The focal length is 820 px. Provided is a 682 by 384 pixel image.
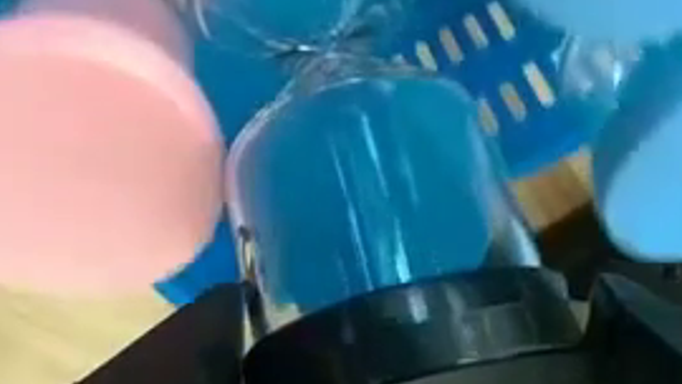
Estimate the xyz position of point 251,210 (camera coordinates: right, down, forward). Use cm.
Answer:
(-1.2, 0.2, 11.1)

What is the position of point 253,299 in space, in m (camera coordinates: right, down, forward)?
(-0.011, 0.013, 0.104)

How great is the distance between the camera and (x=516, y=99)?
0.196 meters

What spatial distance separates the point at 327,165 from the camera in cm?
10.6

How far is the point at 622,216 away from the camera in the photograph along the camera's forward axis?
0.131m

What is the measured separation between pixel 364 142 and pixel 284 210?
14 millimetres

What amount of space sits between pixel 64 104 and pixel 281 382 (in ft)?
0.168

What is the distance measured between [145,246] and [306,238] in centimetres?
4.0

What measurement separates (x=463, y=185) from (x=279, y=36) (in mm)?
39

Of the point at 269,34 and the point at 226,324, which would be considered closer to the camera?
the point at 226,324

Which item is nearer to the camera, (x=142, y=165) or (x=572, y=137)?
(x=142, y=165)

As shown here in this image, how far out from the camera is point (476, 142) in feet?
0.360

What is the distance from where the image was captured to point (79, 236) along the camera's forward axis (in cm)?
12.8

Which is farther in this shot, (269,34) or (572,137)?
(572,137)

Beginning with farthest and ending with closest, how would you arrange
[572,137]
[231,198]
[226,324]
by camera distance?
[572,137] > [231,198] > [226,324]

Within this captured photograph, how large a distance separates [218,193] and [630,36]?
6.5cm

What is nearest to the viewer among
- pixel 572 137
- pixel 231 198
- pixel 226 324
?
pixel 226 324

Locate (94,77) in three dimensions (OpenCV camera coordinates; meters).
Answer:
(-0.034, -0.016, 0.113)

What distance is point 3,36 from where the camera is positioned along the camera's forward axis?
0.109 m

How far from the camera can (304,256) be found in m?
0.101

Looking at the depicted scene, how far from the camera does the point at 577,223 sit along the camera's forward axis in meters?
0.279

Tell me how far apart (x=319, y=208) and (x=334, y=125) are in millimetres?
12

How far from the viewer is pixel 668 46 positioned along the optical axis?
124 millimetres
